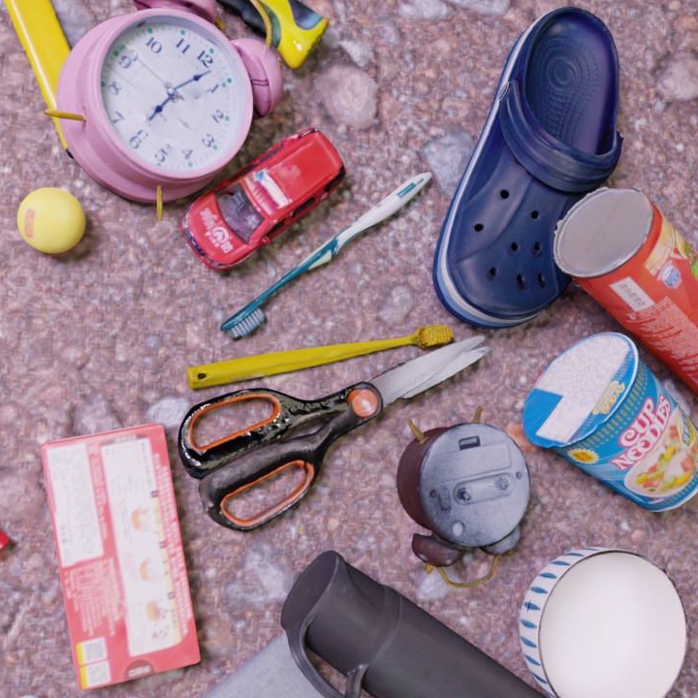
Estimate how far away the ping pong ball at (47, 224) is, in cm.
54.7
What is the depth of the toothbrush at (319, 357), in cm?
60.7
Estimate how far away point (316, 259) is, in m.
0.607
